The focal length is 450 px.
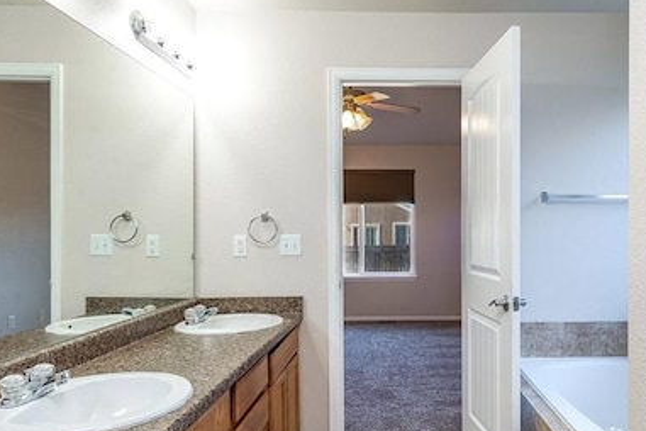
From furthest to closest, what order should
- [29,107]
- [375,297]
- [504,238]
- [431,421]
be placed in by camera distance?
[375,297]
[431,421]
[504,238]
[29,107]

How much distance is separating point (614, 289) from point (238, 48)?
8.26 ft

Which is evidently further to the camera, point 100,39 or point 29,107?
point 100,39

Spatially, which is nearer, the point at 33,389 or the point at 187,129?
the point at 33,389

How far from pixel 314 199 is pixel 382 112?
8.57 feet

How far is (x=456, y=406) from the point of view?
303 cm

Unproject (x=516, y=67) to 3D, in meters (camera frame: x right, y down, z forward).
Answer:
(0.81, -0.61, 1.79)

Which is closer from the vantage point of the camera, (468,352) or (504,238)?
(504,238)

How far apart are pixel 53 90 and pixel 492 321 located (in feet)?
6.12

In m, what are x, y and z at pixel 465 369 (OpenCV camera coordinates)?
(0.78, 0.83, 2.30)

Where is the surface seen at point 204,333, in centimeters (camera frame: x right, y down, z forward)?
(-50, 53, 210)

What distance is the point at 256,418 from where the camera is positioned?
1798mm

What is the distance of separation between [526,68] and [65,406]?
2.54m

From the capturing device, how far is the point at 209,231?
2.66m

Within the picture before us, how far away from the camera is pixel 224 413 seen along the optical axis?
148 cm

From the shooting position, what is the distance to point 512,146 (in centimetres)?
179

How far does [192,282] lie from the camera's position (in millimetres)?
2619

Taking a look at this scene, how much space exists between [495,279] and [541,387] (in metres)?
0.56

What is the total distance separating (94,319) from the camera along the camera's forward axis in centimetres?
182

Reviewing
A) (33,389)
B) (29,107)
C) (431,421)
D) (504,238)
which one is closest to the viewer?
(33,389)

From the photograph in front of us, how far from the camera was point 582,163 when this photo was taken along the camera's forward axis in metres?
2.35

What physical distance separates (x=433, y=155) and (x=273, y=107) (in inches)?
159

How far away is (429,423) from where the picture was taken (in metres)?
2.78
